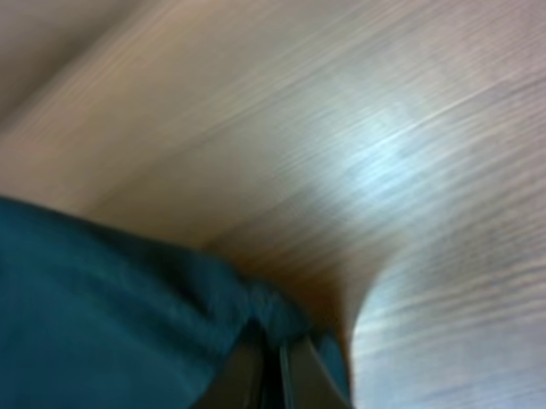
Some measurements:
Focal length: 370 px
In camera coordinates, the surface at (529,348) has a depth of 267 millimetres.
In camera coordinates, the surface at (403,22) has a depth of 299 millimetres.
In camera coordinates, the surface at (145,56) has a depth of 390 millimetres.
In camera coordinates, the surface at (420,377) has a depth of 293 millimetres.
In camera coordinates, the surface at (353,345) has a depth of 312 millimetres.
